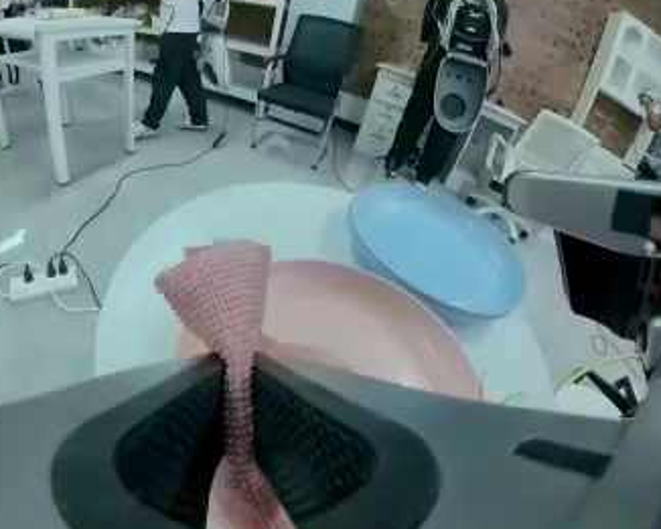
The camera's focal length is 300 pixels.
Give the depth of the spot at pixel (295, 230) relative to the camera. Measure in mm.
About 399 mm
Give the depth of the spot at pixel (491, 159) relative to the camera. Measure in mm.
About 2043 mm
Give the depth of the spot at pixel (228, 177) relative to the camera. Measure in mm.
About 1602 mm
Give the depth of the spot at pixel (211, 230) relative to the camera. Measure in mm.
About 343 mm
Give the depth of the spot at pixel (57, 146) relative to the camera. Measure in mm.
About 926 mm
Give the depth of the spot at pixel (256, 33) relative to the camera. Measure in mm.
About 2345 mm
